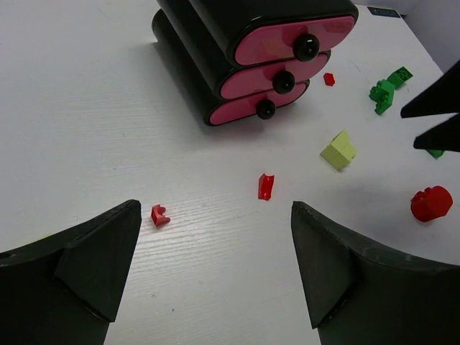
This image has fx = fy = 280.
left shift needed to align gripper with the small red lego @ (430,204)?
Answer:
No.
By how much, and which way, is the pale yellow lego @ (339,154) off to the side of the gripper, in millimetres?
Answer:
183 millimetres to the right.
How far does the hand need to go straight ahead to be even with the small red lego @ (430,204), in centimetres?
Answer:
16.3 centimetres.
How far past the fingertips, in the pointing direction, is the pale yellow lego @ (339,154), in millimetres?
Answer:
222 millimetres.
